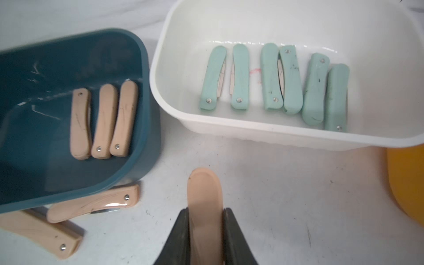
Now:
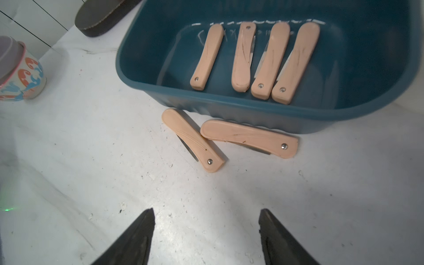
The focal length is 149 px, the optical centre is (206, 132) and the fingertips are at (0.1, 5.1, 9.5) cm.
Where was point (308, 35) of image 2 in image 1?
[128, 92]
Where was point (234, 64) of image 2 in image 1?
[70, 135]
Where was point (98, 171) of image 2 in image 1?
out of view
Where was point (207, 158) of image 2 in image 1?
[59, 245]
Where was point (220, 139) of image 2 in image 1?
[69, 217]
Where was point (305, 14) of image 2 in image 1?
[123, 74]
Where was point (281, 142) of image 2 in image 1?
[123, 195]
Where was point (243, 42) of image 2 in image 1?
[76, 111]
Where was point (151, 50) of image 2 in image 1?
out of view
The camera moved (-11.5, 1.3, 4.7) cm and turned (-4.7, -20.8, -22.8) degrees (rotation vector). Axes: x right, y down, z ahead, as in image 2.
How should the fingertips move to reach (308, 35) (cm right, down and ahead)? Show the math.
Same point in image 1: (128, 92)
Lens distortion: small
Without the rotation = (128, 92) rotated by (4.7, 20.8, 22.8) degrees = (207, 68)
Shift in x = 207 - 308 = -101 px
Pixels from centre = 207 - 206 = 1 px
Depth = (focal length * move right - pixels from centre * move ahead) / shift = (149 * (-11.5) - 1 * 4.7) / (-101) = (-1713.5 - 4.7) / (-101) = -1718.2 / (-101) = 17.0 cm
Right of the camera ≈ 11.7 cm
Down from the camera ≈ -10.4 cm
From the fingertips = (right, down, depth) - fingertips = (11.7, -10.4, 17.0) - (0.1, 5.1, 9.5) = (11.6, -15.5, 7.5) cm
If I closed now, would that point be between the fingertips? no
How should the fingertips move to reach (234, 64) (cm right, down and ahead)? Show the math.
Same point in image 1: (70, 135)
Lens distortion: small
Without the rotation = (70, 135) rotated by (4.7, 20.8, 22.8) degrees = (154, 90)
Shift in x = 154 - 234 = -80 px
Pixels from centre = 154 - 206 = -52 px
Depth = (focal length * move right - pixels from centre * move ahead) / shift = (149 * (-11.5) - (-52) * 4.7) / (-80) = (-1713.5 - (-244.4)) / (-80) = -1469.1 / (-80) = 18.4 cm
Right of the camera ≈ 3.4 cm
Down from the camera ≈ -7.9 cm
From the fingertips = (right, down, depth) - fingertips = (3.4, -7.9, 18.4) - (0.1, 5.1, 9.5) = (3.3, -13.0, 8.9) cm
If I closed now, would that point be between the fingertips? no
